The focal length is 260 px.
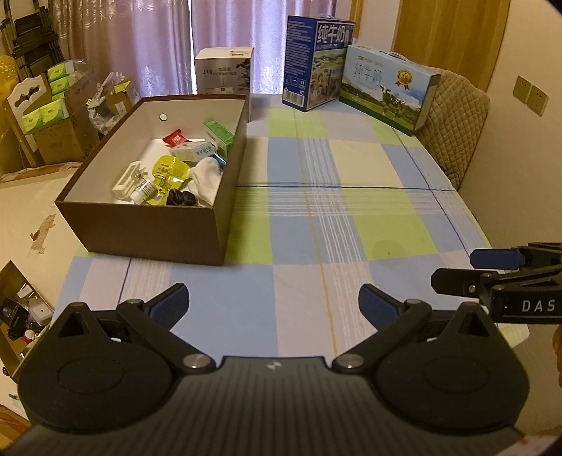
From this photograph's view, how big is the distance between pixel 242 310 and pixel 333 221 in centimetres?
21.5

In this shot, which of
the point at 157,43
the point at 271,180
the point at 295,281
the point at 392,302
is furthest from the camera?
the point at 157,43

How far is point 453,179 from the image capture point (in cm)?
95.9

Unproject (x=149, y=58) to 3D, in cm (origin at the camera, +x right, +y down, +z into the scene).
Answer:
(-80.6, -105.2, 129.7)

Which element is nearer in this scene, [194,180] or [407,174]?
[194,180]

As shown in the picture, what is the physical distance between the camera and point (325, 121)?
0.671m

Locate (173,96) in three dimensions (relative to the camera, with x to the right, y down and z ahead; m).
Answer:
(-0.221, -0.274, 0.493)

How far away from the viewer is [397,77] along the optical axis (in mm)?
590

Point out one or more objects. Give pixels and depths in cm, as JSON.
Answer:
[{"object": "white cloth", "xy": [207, 179], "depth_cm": 42.3}, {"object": "brown open box", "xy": [151, 232], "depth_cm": 30.7}, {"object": "green carton", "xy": [220, 133], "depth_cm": 49.3}, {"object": "checked tablecloth", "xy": [334, 210], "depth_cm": 45.2}, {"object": "red packet", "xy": [175, 138], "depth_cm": 53.3}, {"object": "yellow pouch", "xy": [167, 172], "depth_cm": 45.7}]

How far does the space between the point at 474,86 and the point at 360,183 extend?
2.500 ft

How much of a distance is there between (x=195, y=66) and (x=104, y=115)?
2.622ft

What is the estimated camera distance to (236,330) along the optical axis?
301mm

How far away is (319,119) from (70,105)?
1.054 metres

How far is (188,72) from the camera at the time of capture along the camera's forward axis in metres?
1.388

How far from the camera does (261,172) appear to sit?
50.9cm

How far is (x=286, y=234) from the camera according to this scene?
1.348 feet

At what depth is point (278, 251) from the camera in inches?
15.22

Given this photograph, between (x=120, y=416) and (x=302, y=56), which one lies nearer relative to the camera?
(x=120, y=416)
